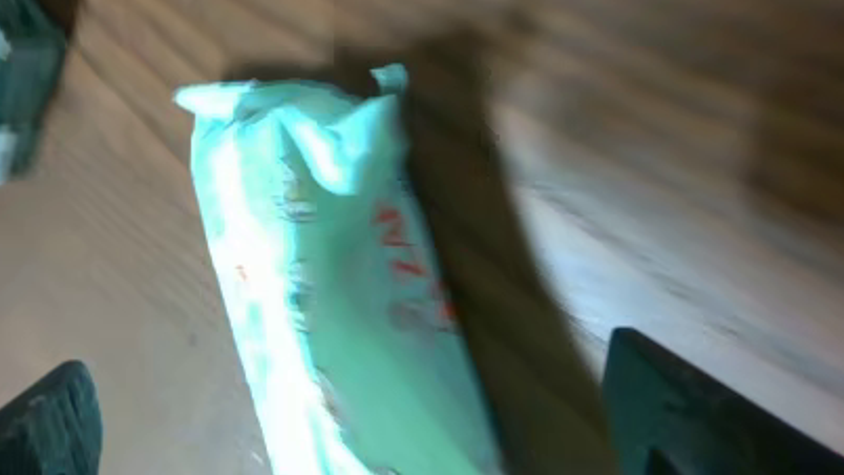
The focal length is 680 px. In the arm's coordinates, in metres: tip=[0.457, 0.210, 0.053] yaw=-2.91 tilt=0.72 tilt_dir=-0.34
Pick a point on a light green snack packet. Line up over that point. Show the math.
Light green snack packet: pixel (355, 358)
Spot straight below the gripper: (498, 305)
Offset right in the image: about -0.017 m
Offset up in the image: about -0.006 m
Image right, in the arm's axes = (cos(yaw), sin(yaw)) = (cos(-2.91), sin(-2.91)) = (-0.973, -0.230)
Image up, in the arm's axes = (-sin(yaw), cos(yaw)) = (0.230, -0.973)
Move = offset right * image right + offset up * image up = -0.017 * (-0.973, -0.230) + (-0.006) * (0.230, -0.973) = (0.015, 0.010) m
New position = tip + move = (0.457, 0.210) + (0.015, 0.010) = (0.472, 0.220) m
Distance to move = sqrt(0.015^2 + 0.010^2) = 0.018 m
Lined up before moving (within 0.02 m)? 0.018 < 0.02, so yes
